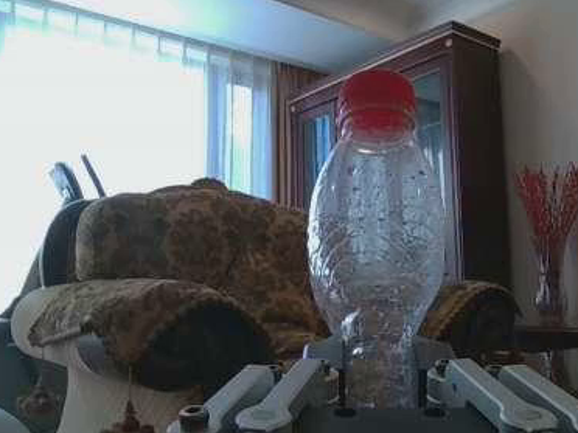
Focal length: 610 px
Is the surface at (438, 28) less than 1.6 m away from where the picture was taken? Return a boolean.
False
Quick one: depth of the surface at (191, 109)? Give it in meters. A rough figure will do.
4.2
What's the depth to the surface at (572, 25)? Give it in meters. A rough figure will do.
3.1
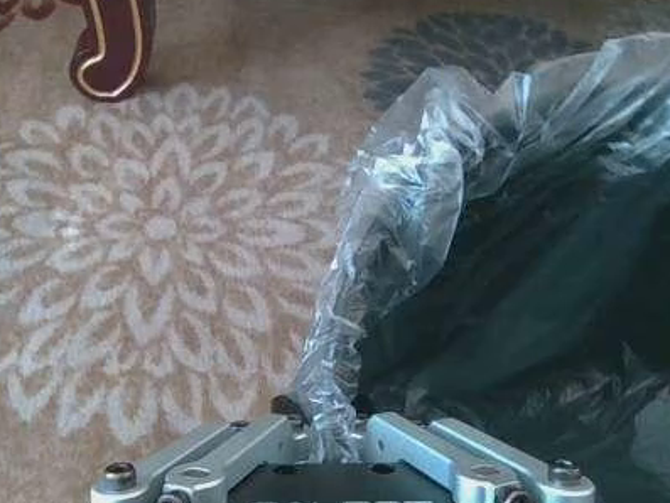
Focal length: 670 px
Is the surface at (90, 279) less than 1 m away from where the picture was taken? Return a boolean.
True
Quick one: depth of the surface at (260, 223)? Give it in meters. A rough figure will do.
0.7
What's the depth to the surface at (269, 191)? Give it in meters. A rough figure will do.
0.7
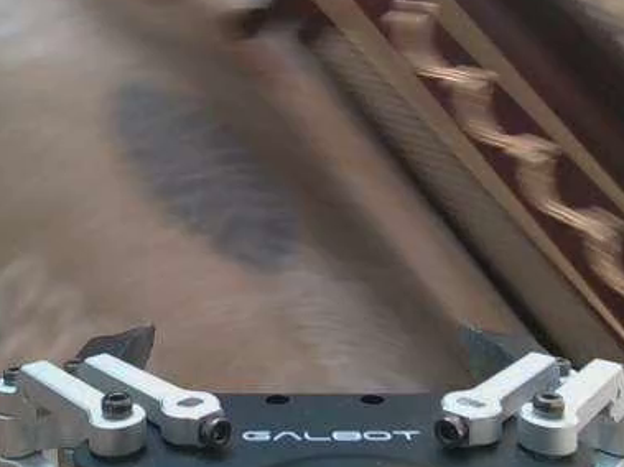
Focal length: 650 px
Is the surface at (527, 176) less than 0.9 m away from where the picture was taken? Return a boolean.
True
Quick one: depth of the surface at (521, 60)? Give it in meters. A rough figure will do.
0.7
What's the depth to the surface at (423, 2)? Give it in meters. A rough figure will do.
0.7
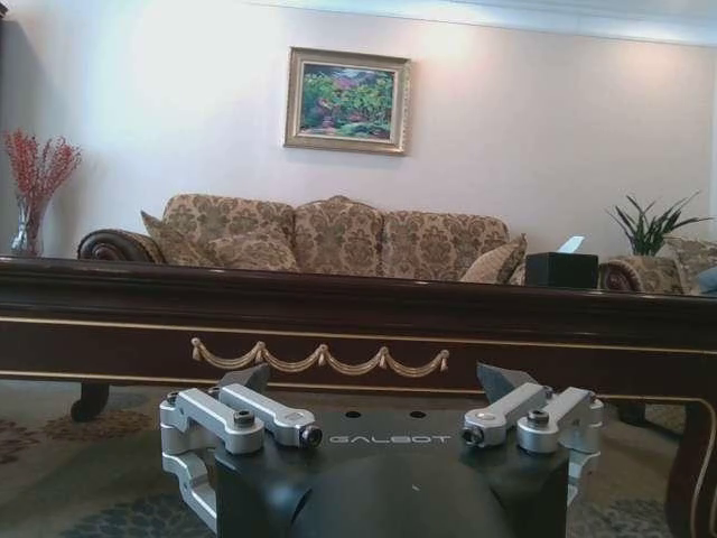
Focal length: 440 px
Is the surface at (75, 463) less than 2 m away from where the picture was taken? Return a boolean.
True
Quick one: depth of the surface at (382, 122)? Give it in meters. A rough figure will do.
3.0
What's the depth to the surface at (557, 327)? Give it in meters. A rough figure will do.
0.8
